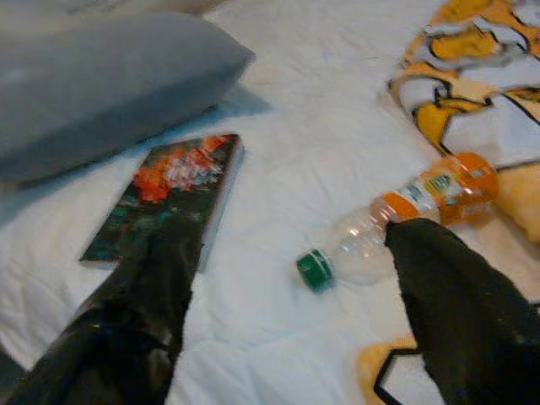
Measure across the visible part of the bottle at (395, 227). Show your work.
Actual size ~ 17.6 cm
Endpoints: (306, 282), (493, 169)
Size in the image = sqrt((493 - 306)**2 + (282 - 169)**2) = 218 px
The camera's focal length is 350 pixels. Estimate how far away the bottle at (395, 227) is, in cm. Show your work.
Distance = focal length * actual size / size in the image = 350 * 17.6 / 218 = 28.3 cm
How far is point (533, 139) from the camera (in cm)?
29.7
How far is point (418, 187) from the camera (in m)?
0.28
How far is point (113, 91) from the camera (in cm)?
43.1
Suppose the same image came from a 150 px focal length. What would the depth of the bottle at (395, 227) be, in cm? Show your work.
Distance = focal length * actual size / size in the image = 150 * 17.6 / 218 = 12.1 cm
